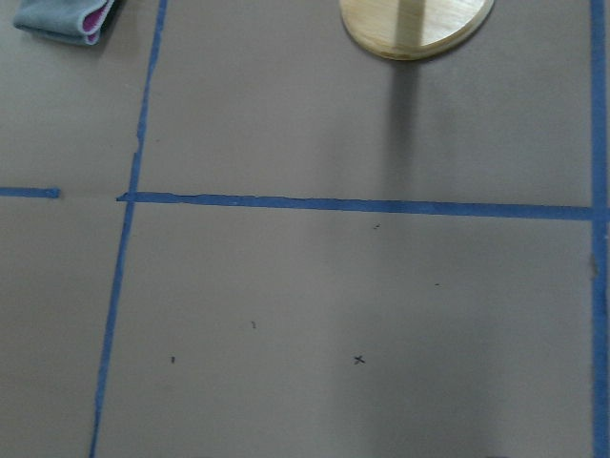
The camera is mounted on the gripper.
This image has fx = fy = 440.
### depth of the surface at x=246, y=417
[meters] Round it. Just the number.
0.37

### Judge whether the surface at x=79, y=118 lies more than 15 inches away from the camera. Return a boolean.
True

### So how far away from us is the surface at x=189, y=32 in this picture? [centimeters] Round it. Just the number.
45

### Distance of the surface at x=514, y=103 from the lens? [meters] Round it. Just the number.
0.35

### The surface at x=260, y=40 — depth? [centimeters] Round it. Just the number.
42

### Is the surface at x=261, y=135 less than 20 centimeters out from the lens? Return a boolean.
False

